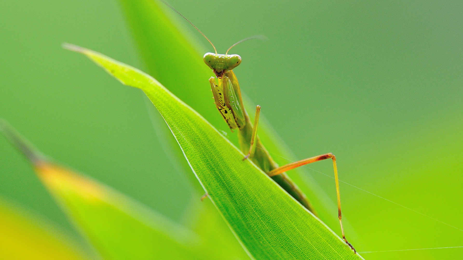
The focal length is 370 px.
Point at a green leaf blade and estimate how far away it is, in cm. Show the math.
Position in the image: (237, 181)
Endpoints: (72, 47), (359, 257)
Size in the image = sqrt((359 - 72)**2 + (257 - 47)**2) = 356 px
Actual size ~ 5.0 cm
Depth = focal length * actual size / size in the image = 370 * 5.0 / 356 = 5.2 cm
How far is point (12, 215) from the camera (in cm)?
6.8
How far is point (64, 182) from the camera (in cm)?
6.1
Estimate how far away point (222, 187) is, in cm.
5.4
